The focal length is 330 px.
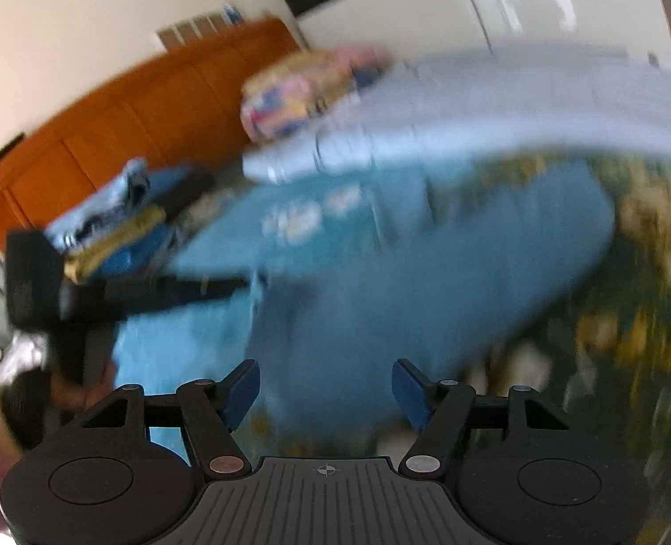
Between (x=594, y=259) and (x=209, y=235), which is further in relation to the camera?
(x=209, y=235)

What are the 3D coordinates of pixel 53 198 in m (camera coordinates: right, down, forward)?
(-0.950, -0.270, 0.800)

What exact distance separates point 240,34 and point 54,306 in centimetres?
170.2

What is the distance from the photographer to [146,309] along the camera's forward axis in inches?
6.79

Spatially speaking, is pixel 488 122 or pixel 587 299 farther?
pixel 488 122

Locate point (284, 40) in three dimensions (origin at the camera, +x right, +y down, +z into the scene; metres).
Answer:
(-0.266, -1.288, 1.491)

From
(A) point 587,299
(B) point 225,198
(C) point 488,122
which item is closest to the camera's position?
(A) point 587,299

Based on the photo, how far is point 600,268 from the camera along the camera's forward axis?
0.214m

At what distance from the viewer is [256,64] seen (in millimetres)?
1369

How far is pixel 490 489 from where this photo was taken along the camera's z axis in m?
0.045

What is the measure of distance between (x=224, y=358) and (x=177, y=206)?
2.634ft

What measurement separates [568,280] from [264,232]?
485 millimetres

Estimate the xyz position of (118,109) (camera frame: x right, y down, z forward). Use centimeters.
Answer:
(-81.3, -63.8, 94.9)

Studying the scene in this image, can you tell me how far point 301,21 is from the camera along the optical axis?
1.654 metres

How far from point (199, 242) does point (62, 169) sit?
716 millimetres

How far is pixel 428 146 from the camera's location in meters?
0.498

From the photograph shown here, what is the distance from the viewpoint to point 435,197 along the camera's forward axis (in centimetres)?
41.9

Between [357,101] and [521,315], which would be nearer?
[521,315]

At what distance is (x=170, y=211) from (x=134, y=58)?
87.2 cm

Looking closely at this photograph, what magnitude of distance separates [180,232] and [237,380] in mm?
732

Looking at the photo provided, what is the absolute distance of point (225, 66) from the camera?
1.256m

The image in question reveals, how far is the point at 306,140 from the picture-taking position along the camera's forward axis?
699 mm

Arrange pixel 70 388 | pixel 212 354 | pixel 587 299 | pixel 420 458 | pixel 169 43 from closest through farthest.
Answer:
pixel 420 458 < pixel 70 388 < pixel 587 299 < pixel 212 354 < pixel 169 43
